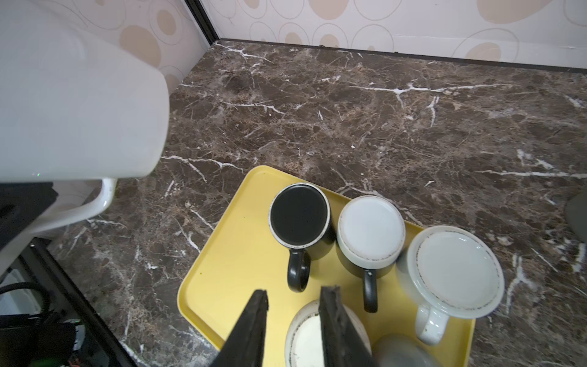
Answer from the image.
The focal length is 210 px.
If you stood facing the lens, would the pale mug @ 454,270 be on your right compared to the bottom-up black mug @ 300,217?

no

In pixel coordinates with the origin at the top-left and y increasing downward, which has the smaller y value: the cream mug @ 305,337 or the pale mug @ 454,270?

the pale mug

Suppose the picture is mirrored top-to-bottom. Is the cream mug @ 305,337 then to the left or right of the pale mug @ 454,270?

left

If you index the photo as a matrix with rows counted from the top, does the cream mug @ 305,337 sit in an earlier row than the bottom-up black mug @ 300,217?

no

